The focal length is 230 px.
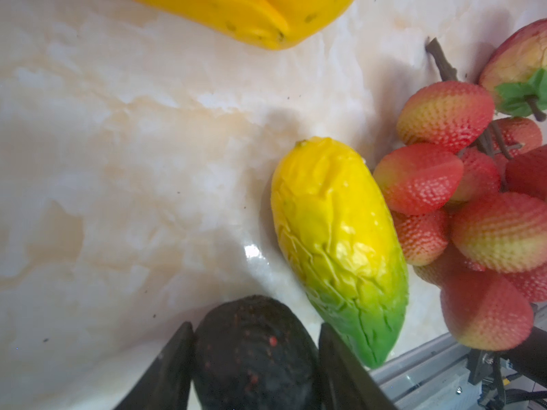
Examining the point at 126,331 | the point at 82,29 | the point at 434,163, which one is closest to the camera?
the point at 82,29

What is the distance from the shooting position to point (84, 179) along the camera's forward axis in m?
0.07

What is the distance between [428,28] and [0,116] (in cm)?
22.0

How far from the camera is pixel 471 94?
0.389 feet

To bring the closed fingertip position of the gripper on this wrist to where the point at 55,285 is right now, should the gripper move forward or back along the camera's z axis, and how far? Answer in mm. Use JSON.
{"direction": "back", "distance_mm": 18}

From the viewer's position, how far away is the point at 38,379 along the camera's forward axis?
0.255 ft

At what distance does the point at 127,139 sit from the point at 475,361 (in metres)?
0.44

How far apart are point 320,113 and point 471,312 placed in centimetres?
12.5

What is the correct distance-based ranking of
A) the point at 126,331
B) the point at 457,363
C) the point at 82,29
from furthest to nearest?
the point at 457,363
the point at 126,331
the point at 82,29

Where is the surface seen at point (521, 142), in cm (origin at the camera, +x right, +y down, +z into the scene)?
(18.1, -4.3, 18.5)

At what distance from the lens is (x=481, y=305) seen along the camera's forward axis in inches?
5.00

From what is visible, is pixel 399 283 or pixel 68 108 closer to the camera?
pixel 68 108

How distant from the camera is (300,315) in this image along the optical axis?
0.14 meters

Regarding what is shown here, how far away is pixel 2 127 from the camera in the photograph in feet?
0.20

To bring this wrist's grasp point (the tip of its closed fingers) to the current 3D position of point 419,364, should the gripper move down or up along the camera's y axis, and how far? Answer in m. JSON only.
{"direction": "down", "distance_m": 0.098}

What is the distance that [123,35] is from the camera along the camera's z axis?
0.07 m

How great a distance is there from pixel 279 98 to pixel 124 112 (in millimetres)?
66

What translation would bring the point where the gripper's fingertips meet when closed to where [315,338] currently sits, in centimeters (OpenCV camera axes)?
(3.6, 3.2, 6.1)

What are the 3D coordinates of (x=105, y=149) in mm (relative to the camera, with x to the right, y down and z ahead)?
(-60, -19, 77)

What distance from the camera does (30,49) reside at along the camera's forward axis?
0.06 m

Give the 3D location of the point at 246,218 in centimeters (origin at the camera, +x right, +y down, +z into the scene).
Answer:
(-1.4, 0.6, 11.2)

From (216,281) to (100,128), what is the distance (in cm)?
7.6

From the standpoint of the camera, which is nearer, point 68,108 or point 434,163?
point 68,108

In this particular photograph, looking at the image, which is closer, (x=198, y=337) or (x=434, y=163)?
(x=198, y=337)

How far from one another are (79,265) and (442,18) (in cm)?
24.3

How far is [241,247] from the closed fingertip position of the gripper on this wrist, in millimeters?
37

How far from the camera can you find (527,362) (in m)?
0.32
